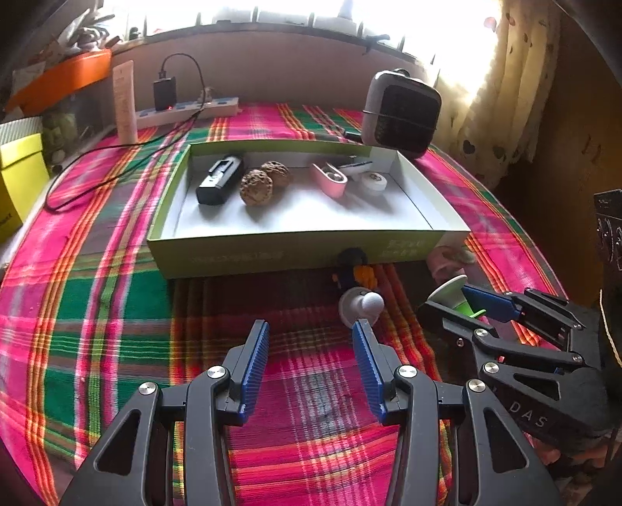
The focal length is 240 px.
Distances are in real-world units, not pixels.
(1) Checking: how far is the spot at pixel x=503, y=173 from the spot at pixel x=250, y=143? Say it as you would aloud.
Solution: ninety-seven centimetres
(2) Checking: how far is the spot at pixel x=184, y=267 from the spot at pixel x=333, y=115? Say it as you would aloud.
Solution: forty-eight centimetres
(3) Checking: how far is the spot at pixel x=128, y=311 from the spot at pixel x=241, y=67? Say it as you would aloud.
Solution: fifty-eight centimetres
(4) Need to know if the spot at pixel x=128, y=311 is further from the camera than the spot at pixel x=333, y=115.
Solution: no
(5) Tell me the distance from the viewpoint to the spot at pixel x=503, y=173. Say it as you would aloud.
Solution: sixty-seven centimetres
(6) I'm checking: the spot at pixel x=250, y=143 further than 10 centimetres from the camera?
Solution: yes
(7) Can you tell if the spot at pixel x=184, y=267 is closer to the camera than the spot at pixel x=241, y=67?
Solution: yes
